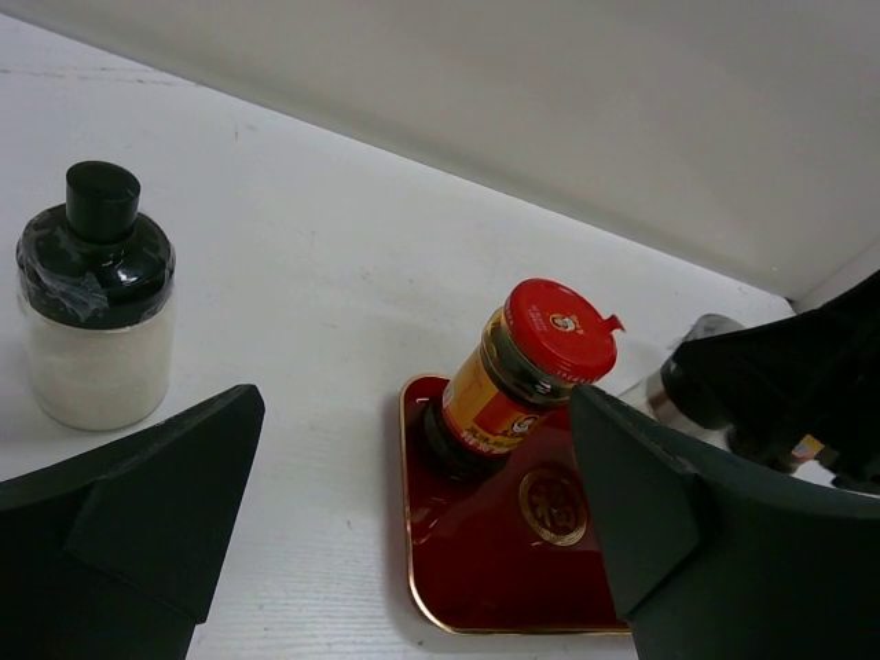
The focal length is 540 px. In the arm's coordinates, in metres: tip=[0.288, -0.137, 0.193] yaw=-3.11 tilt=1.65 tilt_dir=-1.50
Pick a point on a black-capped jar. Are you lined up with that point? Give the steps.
Black-capped jar: at (96, 294)
Going straight down, the gripper lands at: (266, 601)
Error right in the picture ≈ -0.108 m
Error up in the picture ≈ 0.068 m
Picture right, in the arm's axes = (cos(yaw), sin(yaw)) = (cos(-3.11), sin(-3.11)) = (-1.000, -0.032)
Picture up, in the arm's axes = (-sin(yaw), cos(yaw)) = (0.032, -1.000)
Move = error right · picture right + error up · picture up = -0.108 · (-1.000, -0.032) + 0.068 · (0.032, -1.000) = (0.110, -0.065) m
Target = tip + move = (0.288, -0.137) + (0.110, -0.065) = (0.398, -0.202) m
Distance to move = √(0.110² + (-0.065)²) = 0.128 m
Lined up (within 0.02 m)? 0.128 ≥ 0.02, so no
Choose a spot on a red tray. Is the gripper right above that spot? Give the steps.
Red tray: at (502, 585)
Going straight down, the gripper lands at: (266, 601)
Error right in the picture ≈ 0.135 m
Error up in the picture ≈ 0.028 m
Picture right, in the arm's axes = (cos(yaw), sin(yaw)) = (cos(-3.11), sin(-3.11)) = (-1.000, -0.032)
Picture up, in the arm's axes = (-sin(yaw), cos(yaw)) = (0.032, -1.000)
Move = error right · picture right + error up · picture up = 0.135 · (-1.000, -0.032) + 0.028 · (0.032, -1.000) = (-0.134, -0.032) m
Target = tip + move = (0.288, -0.137) + (-0.134, -0.032) = (0.154, -0.169) m
Distance to move = √((-0.134)² + (-0.032)²) = 0.138 m
Lined up (within 0.02 m)? 0.138 ≥ 0.02, so no
